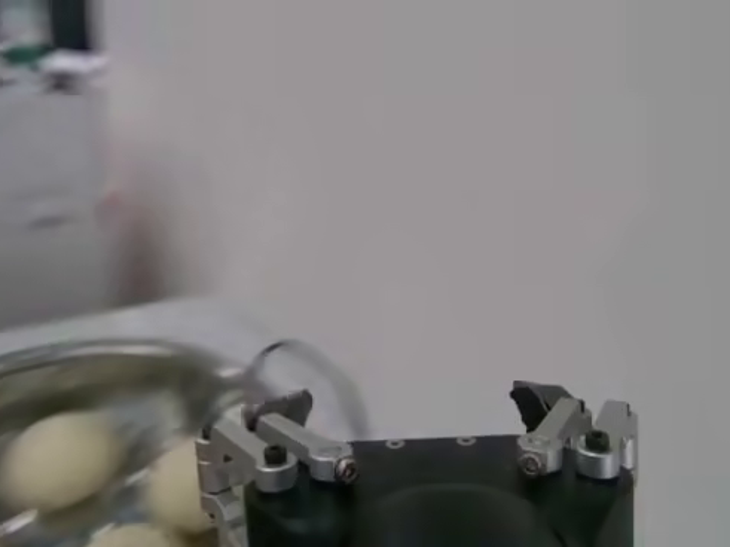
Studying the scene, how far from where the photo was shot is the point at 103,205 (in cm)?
108.4

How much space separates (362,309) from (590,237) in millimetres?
265

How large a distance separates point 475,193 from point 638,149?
132 mm

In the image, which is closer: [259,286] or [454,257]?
[454,257]

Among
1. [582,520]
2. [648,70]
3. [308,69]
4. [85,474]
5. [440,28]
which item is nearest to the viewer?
[582,520]

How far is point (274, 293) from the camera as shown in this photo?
0.673 meters

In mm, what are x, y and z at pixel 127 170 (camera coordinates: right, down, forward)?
(-461, -200, 980)

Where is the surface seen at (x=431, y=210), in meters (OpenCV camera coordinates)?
(0.062, -0.058, 0.451)

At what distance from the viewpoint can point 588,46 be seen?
331 mm

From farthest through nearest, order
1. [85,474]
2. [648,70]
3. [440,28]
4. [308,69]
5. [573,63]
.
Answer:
1. [308,69]
2. [440,28]
3. [85,474]
4. [573,63]
5. [648,70]

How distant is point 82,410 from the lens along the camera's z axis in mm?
422

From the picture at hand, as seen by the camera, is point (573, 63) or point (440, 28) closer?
point (573, 63)

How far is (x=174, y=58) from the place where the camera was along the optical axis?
0.778 m

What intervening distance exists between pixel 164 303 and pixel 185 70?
41.7cm

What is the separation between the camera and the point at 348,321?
22.18 inches

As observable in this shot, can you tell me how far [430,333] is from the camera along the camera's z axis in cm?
47.4

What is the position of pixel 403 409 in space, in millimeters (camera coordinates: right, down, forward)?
(41, 143, 517)

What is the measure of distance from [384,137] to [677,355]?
1.029 feet

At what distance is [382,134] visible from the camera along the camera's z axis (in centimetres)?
48.3

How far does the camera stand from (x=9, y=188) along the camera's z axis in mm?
969

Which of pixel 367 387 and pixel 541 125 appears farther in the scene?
pixel 367 387

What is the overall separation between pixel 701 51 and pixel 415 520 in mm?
314

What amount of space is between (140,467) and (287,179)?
354 mm
